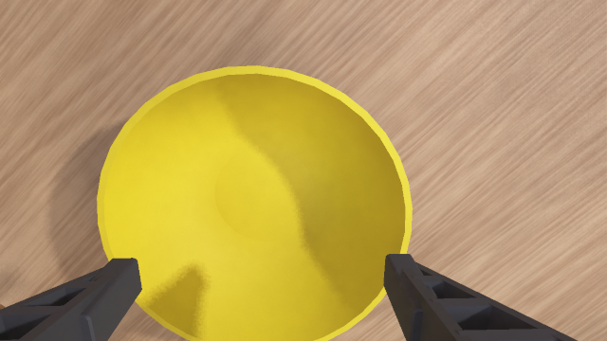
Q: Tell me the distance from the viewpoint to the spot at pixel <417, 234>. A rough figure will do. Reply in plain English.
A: Maybe 21 cm.
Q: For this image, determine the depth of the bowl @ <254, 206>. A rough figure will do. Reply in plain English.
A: 20 cm or so.
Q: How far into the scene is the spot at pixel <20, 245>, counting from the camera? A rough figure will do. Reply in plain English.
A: 20 cm.
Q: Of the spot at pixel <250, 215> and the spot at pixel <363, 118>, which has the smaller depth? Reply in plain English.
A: Closer: the spot at pixel <363, 118>
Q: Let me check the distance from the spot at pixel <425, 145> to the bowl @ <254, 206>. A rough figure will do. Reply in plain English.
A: They're about 10 cm apart.
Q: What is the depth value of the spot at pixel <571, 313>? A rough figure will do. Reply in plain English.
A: That's 22 cm.
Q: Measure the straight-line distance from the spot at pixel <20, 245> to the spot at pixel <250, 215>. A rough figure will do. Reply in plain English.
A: approx 14 cm
